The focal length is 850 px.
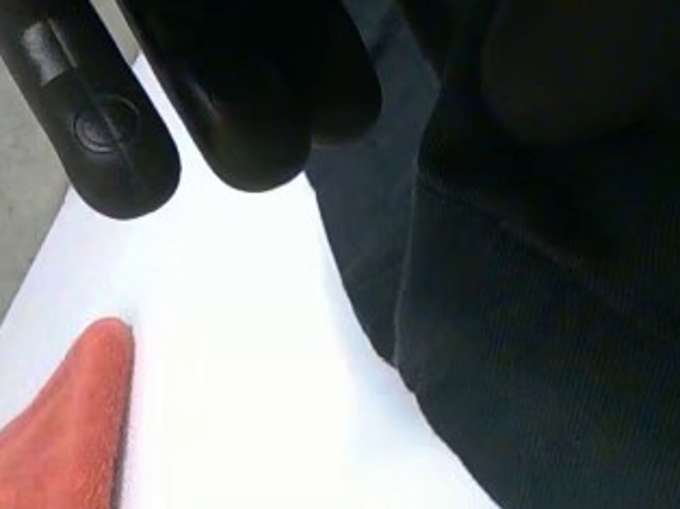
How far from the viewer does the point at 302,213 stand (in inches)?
13.58

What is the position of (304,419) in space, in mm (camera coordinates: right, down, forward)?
(-12, 55, 289)

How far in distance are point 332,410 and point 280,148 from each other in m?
0.172

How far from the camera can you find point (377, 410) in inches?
10.34

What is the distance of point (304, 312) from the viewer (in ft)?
1.030

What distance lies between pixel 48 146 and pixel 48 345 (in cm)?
18.0

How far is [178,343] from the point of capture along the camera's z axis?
15.16 inches

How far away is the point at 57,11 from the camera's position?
12.1cm

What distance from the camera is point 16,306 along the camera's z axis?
0.637 m

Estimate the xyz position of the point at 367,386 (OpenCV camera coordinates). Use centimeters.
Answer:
(0.9, 4.1, 27.0)

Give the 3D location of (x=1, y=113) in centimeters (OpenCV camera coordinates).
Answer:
(-24.9, -10.4, 61.9)

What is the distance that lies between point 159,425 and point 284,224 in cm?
10.2

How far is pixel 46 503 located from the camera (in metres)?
0.358

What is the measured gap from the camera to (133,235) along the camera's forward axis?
0.492 m

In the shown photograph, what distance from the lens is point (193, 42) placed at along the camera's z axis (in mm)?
121
